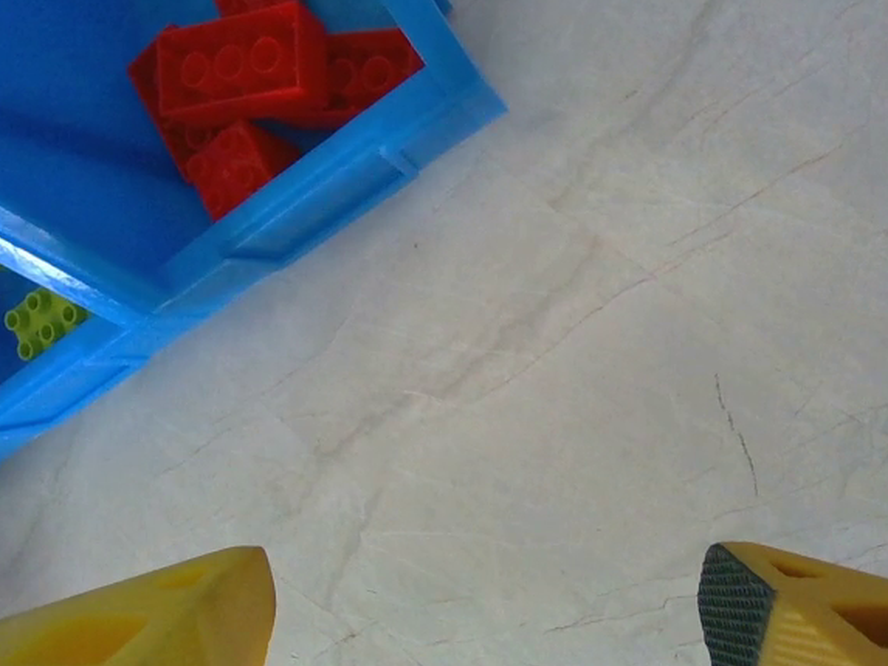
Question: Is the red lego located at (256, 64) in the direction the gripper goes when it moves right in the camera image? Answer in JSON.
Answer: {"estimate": "no"}

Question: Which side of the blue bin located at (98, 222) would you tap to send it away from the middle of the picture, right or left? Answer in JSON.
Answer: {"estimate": "right"}

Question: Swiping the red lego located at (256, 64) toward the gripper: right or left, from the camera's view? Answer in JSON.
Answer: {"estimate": "right"}

